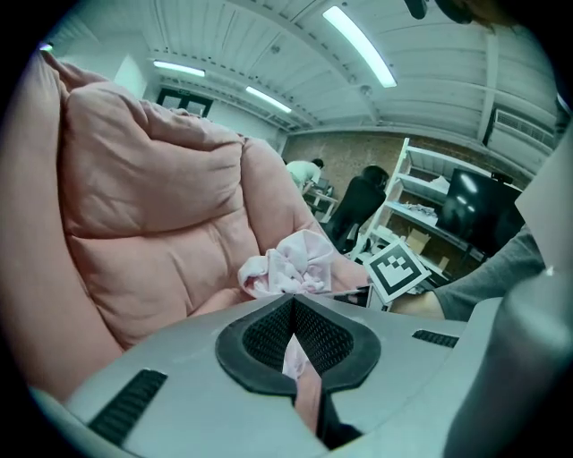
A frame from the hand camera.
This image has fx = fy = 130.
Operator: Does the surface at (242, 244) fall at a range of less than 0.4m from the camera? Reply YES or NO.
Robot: YES
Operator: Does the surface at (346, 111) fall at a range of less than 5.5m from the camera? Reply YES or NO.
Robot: YES
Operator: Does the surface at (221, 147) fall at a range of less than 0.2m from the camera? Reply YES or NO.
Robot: NO
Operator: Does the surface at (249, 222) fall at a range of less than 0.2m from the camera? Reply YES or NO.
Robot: NO
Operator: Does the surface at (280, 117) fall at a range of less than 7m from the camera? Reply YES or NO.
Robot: YES
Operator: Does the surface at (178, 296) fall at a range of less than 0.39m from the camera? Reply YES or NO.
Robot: YES
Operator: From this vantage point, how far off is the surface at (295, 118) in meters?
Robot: Close to 3.817m.
